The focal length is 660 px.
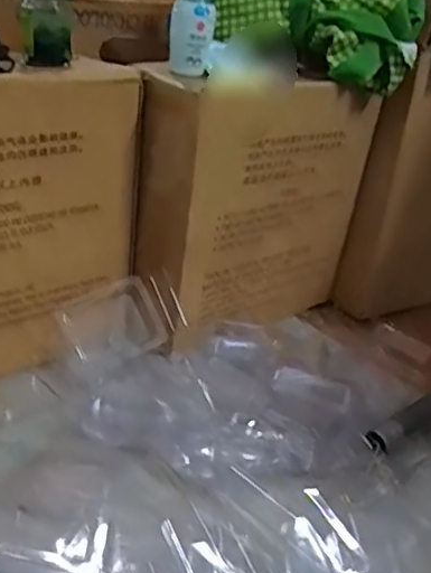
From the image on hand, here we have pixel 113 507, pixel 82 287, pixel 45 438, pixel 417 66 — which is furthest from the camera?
pixel 417 66

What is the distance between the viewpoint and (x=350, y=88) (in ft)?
2.323

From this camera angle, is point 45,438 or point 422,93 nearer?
point 45,438

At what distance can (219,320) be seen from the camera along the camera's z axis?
712 millimetres

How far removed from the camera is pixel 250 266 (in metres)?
0.722

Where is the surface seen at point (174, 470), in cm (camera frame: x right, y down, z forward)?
(-3.4, 15.1, 53.1)

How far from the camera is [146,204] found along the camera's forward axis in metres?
0.663

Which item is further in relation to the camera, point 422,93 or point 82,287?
point 422,93

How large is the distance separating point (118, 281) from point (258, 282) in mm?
167

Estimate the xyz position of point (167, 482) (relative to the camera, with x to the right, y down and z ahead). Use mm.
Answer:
(-38, 157, 516)

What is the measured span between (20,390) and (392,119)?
49.8 centimetres

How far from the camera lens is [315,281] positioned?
843 millimetres

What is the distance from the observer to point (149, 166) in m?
0.647

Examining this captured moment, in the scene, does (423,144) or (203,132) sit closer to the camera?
(203,132)

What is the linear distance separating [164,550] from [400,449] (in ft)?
0.800

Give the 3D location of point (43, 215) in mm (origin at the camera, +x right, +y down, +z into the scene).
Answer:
(-154, -64, 588)

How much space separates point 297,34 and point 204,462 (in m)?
0.451

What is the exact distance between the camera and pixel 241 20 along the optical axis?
0.705 m

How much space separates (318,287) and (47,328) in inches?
14.79

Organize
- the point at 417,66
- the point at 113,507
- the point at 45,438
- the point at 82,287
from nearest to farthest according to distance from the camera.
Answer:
the point at 113,507 < the point at 45,438 < the point at 82,287 < the point at 417,66

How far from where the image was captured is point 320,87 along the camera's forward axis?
672 millimetres

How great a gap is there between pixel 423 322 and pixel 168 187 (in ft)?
1.325

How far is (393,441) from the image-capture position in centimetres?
59.0
